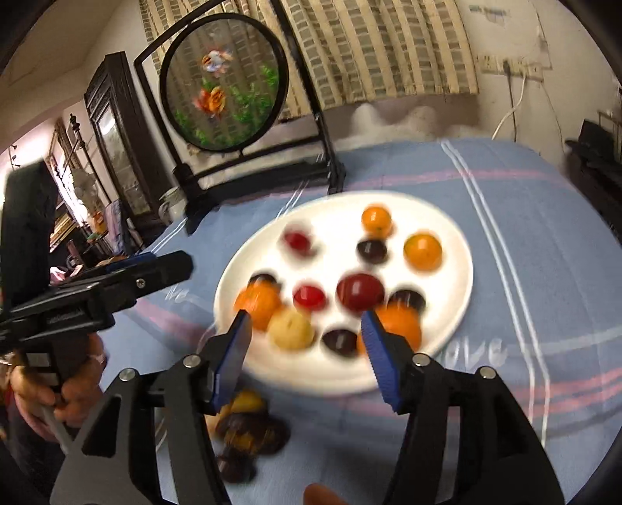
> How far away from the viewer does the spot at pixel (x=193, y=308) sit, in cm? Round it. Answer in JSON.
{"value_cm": 28}
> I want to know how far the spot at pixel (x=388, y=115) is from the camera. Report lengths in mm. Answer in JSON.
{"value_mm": 836}
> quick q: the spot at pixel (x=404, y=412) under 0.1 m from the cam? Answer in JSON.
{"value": true}
